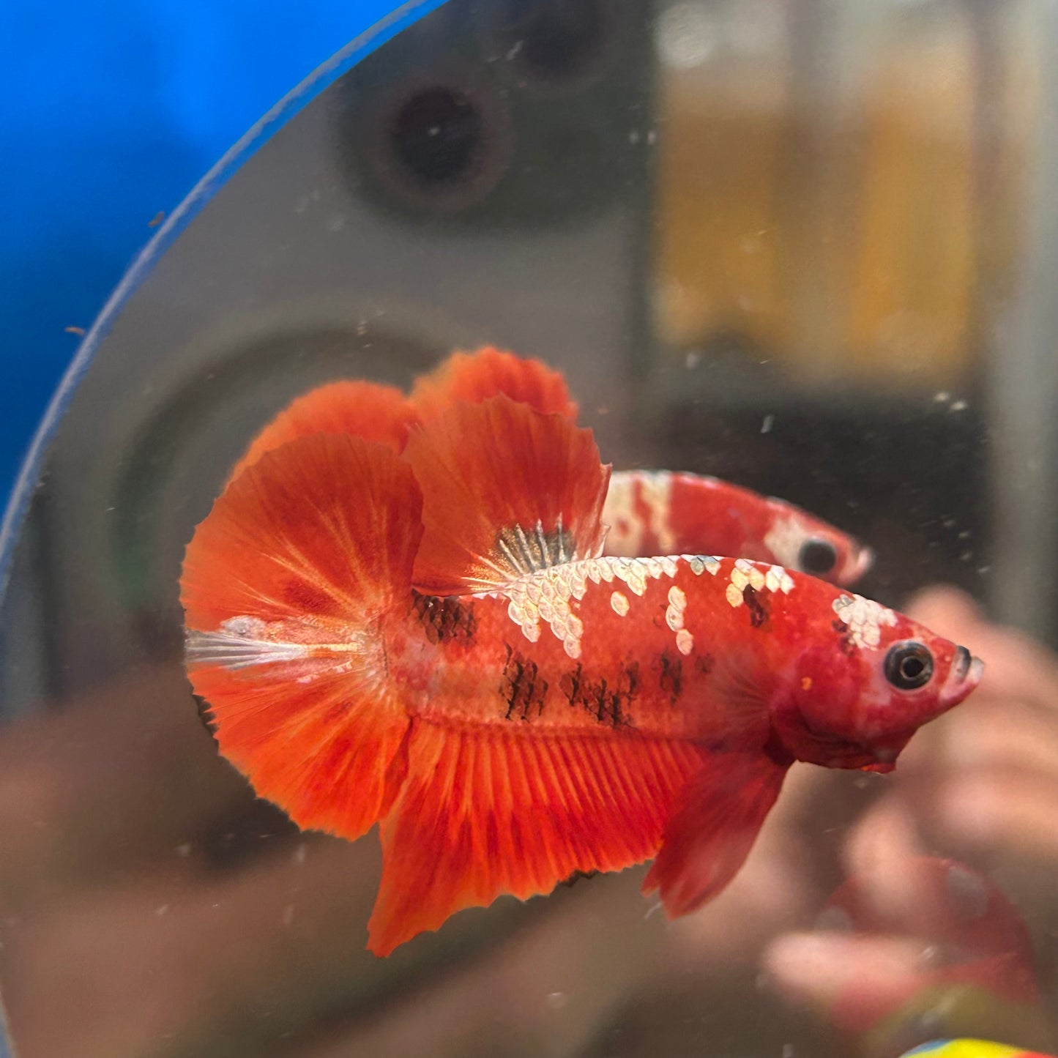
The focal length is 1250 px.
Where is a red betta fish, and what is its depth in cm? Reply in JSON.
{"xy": [523, 668], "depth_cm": 8.1}
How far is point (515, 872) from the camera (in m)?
0.08
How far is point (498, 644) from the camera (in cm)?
8.1
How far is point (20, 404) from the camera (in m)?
0.09
